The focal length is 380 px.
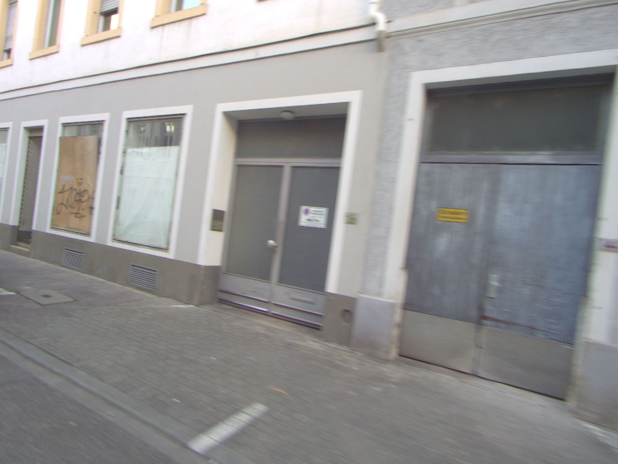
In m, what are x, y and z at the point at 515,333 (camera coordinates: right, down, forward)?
(2.30, 1.09, 4.37)

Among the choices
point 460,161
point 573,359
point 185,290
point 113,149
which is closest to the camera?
point 573,359

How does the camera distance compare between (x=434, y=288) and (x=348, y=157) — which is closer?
(x=434, y=288)

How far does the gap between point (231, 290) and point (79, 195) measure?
454 centimetres

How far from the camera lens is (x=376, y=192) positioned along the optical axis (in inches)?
197

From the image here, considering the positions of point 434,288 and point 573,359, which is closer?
point 573,359

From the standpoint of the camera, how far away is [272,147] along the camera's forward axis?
6.35 metres

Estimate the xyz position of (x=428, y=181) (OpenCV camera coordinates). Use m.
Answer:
(1.50, -0.61, 4.92)

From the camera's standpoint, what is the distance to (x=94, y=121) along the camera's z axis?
8142 millimetres

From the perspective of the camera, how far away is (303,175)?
6.02 meters

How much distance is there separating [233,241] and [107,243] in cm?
289

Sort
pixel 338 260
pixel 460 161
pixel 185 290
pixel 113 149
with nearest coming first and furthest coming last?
pixel 460 161 < pixel 338 260 < pixel 185 290 < pixel 113 149

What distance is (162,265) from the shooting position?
678 centimetres

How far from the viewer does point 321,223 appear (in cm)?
584

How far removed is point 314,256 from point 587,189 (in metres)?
3.36

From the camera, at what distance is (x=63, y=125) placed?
8719mm

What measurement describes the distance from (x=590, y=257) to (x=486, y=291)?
40.9 inches

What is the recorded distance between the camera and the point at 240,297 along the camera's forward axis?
252 inches

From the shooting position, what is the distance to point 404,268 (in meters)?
4.94

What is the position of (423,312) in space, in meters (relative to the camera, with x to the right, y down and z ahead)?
(1.42, 0.96, 4.83)

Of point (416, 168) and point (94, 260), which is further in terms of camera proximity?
point (94, 260)

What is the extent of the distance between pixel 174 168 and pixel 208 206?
1.16 metres

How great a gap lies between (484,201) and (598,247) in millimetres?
1155
